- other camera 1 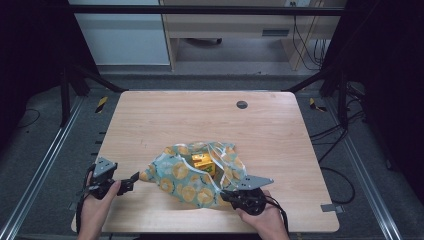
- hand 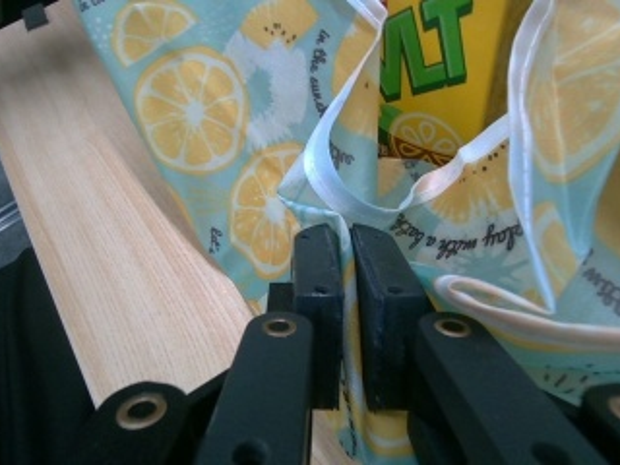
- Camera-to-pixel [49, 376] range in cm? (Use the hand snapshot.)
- 25.2 centimeters.
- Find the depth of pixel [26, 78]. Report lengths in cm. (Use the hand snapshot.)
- 32.7 centimeters.
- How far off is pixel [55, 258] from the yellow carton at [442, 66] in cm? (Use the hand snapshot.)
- 19.9 centimeters.
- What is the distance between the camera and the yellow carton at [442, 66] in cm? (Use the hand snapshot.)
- 14.7 centimeters.
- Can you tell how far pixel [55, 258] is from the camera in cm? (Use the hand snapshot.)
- 21.0 centimeters.
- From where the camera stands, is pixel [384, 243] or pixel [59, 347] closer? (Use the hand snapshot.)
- Pixel [384, 243].
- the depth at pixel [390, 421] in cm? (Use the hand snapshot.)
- 8.2 centimeters.
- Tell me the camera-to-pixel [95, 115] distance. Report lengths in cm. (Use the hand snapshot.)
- 27.8 centimeters.
